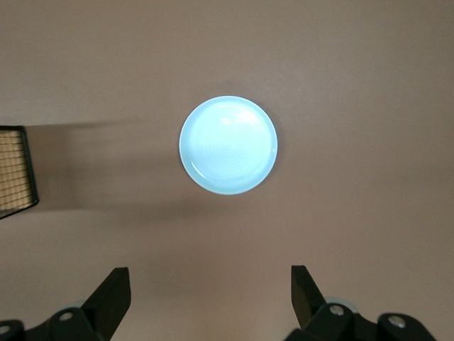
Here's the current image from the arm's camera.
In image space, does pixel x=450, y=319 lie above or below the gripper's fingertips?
below
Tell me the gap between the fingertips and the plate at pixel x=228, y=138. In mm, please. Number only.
376
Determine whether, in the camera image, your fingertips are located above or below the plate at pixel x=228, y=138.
below
